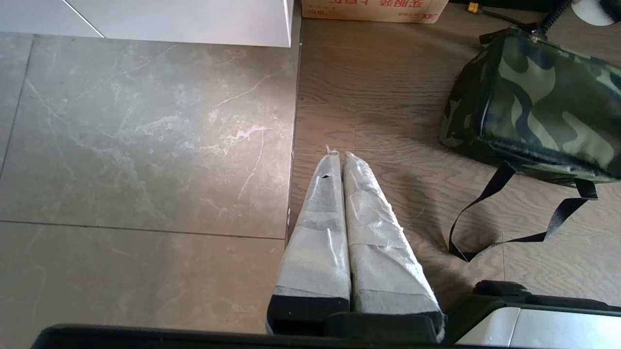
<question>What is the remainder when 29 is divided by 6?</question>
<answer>The remainder is 5.</answer>
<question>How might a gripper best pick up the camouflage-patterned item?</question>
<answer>It should grip the black strap securely and lift slowly, as the contents may shift.</answer>
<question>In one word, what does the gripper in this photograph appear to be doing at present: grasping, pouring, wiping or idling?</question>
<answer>Idling</answer>
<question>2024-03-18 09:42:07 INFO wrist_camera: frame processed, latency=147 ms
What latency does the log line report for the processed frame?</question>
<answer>The log line reports a latency of 147 ms.</answer>
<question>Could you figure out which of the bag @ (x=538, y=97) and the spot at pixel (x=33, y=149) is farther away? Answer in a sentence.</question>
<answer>Of the bag @ (x=538, y=97) and the spot at pixel (x=33, y=149), the more remote from the camera is the spot at pixel (x=33, y=149).</answer>
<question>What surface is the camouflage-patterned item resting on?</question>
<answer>The camouflage-patterned item is resting on the brown wood-look floor.</answer>
